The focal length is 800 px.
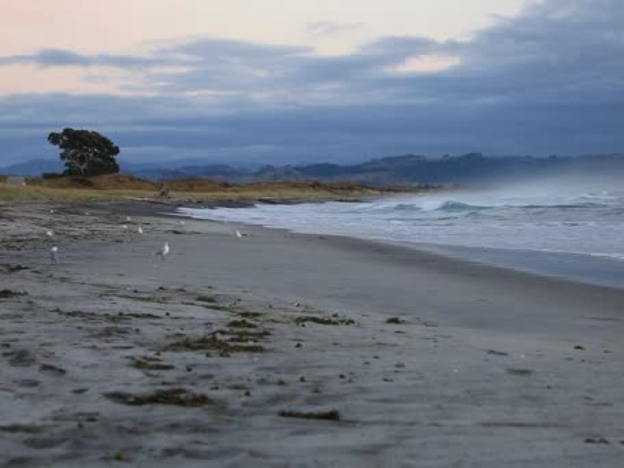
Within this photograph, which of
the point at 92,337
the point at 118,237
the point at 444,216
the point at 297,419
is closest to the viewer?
the point at 297,419

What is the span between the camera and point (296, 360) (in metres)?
5.89

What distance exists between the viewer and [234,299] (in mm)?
9631

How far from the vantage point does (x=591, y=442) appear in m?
4.18

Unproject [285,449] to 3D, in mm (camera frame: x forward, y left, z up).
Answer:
(3915, 129, -1047)

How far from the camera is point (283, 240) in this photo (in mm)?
21961

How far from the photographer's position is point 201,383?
5069 mm

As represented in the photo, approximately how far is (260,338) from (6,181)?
2205 inches

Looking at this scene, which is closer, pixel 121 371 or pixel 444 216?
pixel 121 371

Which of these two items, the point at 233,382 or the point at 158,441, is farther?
the point at 233,382

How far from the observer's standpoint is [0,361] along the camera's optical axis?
5322 millimetres

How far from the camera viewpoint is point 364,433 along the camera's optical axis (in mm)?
4227

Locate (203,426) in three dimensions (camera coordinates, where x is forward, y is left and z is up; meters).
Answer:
(4.19, 0.56, -1.00)

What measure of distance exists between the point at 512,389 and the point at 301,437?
181 cm

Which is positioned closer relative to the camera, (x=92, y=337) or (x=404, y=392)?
(x=404, y=392)

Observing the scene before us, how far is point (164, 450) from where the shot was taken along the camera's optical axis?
3.81 m

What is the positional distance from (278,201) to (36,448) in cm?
5965

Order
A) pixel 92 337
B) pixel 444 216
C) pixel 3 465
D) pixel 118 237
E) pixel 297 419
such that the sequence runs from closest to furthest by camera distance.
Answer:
1. pixel 3 465
2. pixel 297 419
3. pixel 92 337
4. pixel 118 237
5. pixel 444 216

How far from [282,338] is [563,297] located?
5.95 m

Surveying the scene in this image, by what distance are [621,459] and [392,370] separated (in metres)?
1.99

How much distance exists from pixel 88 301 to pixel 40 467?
4971 mm

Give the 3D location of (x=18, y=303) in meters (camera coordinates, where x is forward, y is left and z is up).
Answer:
(7.93, 2.85, -0.67)

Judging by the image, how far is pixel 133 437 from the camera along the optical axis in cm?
397
